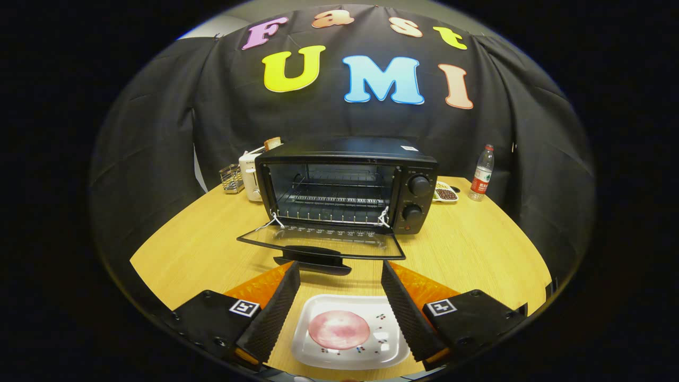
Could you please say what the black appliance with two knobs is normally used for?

Baking or toasting food.

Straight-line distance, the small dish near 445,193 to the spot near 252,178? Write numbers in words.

Sixty centimetres.

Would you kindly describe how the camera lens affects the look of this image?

The image has a strong fisheye distortion, with dark areas around its rounded edges.

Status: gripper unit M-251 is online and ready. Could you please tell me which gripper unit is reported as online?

The gripper unit reported as online is M-251.

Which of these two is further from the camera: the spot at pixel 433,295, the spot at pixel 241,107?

The spot at pixel 241,107.

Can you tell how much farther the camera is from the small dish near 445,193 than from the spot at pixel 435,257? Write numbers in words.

Twenty-two centimetres.

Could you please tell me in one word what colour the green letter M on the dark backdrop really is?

Blue.

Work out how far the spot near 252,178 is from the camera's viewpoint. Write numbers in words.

Forty-one centimetres.

